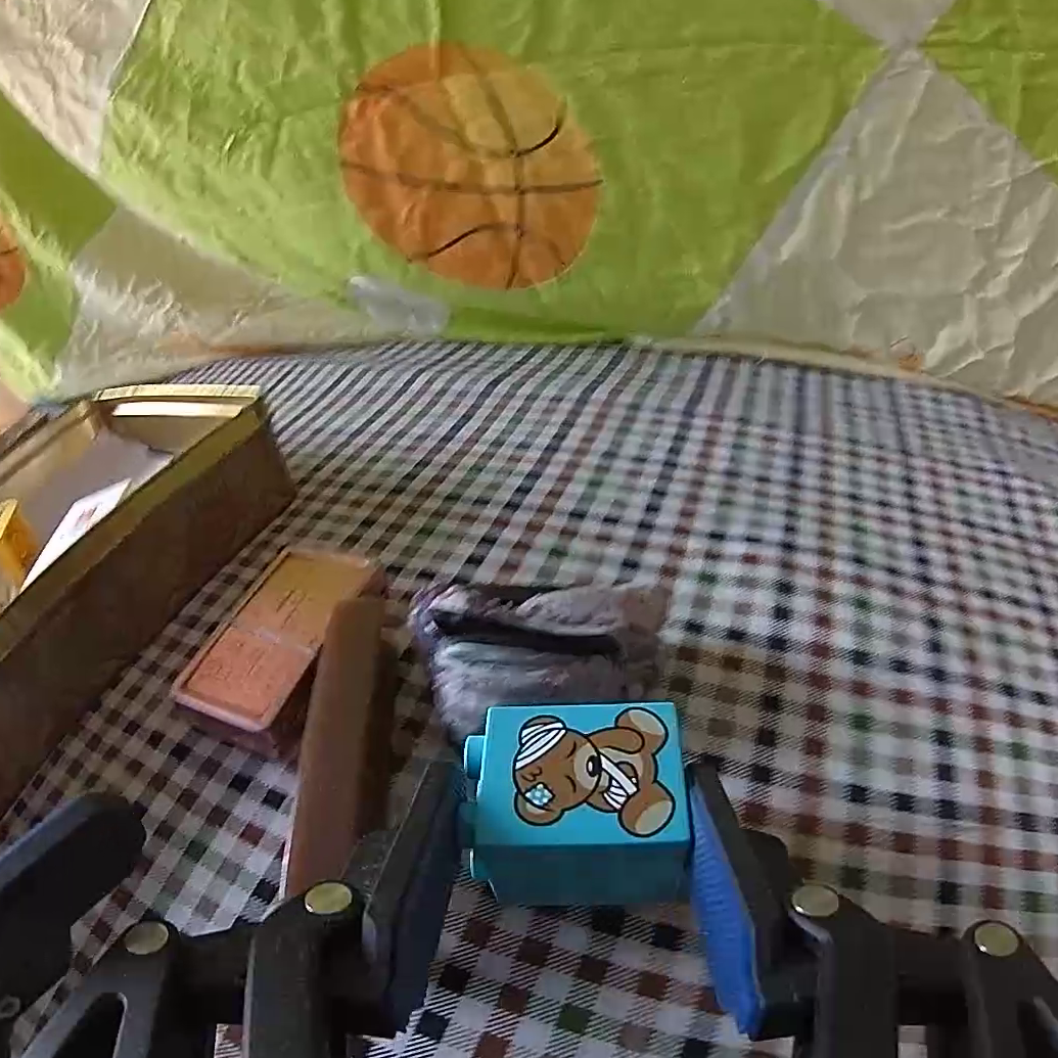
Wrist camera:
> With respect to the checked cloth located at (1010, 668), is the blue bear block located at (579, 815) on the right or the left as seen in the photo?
Left.
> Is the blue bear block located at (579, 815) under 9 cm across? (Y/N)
Y.
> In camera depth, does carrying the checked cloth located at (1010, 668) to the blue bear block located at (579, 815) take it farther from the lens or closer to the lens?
Closer.
